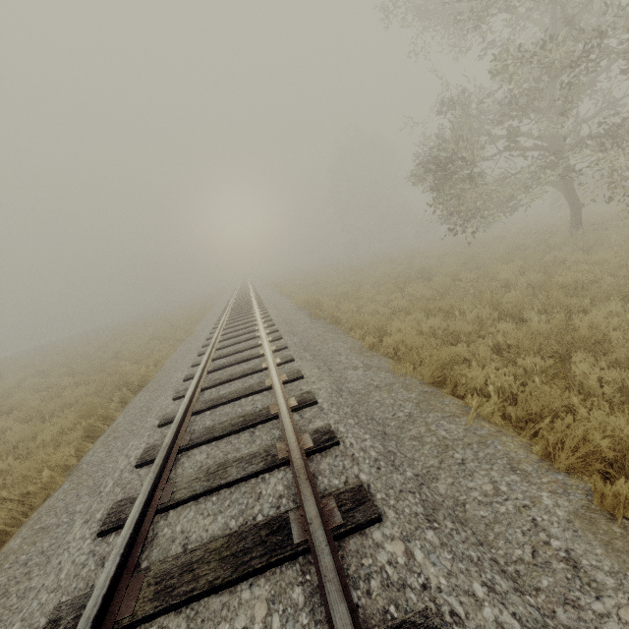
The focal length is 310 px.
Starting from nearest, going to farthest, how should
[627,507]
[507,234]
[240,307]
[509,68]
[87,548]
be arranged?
1. [627,507]
2. [87,548]
3. [509,68]
4. [240,307]
5. [507,234]

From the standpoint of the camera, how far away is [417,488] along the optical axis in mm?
2676

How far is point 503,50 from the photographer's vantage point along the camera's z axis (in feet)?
34.8

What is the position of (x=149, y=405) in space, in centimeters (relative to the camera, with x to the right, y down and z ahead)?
(-352, 195, 673)

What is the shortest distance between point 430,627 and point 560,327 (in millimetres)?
5200

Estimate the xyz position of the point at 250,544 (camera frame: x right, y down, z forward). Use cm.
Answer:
(-50, 177, 242)

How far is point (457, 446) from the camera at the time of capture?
316 cm

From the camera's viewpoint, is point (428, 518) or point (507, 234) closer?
point (428, 518)

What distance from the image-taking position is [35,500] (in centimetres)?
442

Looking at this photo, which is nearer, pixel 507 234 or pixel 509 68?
pixel 509 68

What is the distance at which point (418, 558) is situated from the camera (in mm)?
2049

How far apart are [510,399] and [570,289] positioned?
15.8ft

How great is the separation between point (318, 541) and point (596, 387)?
12.2 feet

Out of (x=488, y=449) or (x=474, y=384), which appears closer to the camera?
(x=488, y=449)

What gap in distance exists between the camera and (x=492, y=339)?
5.94 meters

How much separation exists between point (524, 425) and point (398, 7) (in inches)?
761

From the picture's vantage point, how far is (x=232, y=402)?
532 cm

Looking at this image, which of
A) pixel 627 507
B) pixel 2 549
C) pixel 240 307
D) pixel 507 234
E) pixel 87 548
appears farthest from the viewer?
pixel 507 234

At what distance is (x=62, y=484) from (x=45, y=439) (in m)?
2.94

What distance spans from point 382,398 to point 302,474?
6.54 ft

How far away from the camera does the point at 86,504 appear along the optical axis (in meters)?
3.85
